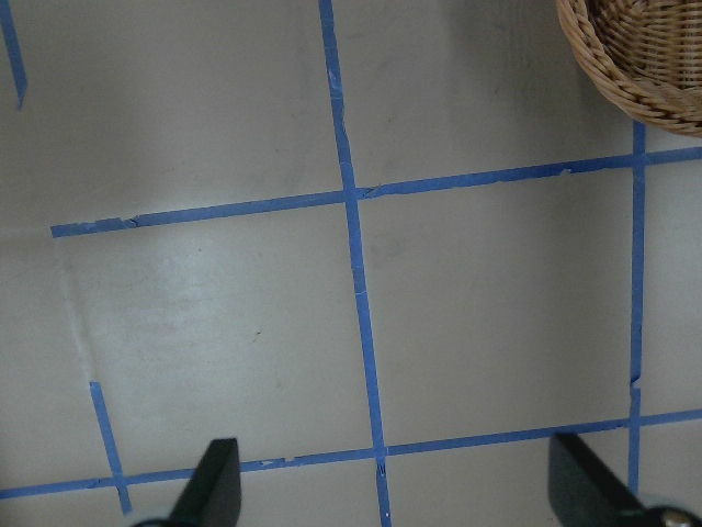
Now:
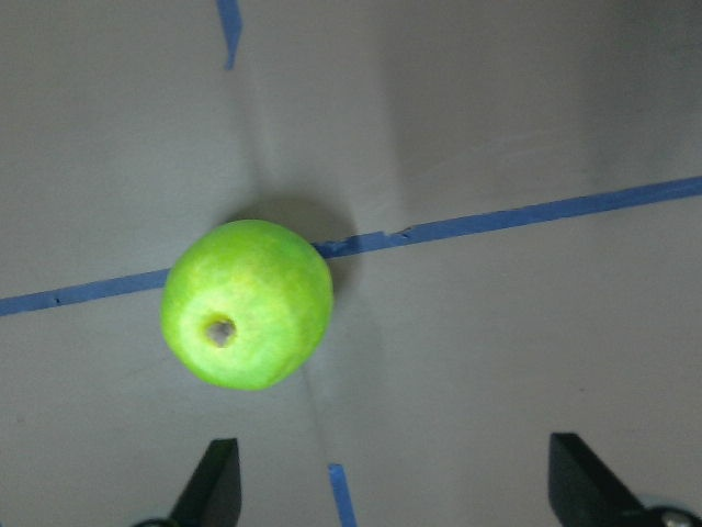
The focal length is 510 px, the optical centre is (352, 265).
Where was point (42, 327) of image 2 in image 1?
out of view
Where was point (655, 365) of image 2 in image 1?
[242, 301]
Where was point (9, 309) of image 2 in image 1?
out of view
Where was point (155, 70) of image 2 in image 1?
out of view
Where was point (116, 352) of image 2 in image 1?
out of view
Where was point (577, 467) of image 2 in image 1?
on the gripper
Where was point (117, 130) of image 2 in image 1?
out of view
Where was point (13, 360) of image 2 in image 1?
out of view
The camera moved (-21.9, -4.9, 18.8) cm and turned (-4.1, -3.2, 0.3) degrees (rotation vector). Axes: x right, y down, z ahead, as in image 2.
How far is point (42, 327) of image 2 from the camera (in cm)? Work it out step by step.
Match in image 1: out of view, so can't triangulate
Estimated depth ≈ 26.0 cm
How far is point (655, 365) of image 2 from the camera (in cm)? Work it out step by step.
Match in image 1: (242, 301)
Lens distortion: small
Corrected for the turn = (242, 301) rotated by (4.1, 3.2, -0.3) degrees = (272, 265)
Disparity in x = 272 - 655 = -383 px
Pixels from centre = 272 - 352 = -80 px
Depth = (focal length · move right - pixels from centre · move ahead) / disparity = (510 · (-21.9) - (-80) · 18.8) / (-383) = (-11169 - (-1504)) / (-383) = -9665 / (-383) = 25.2 cm
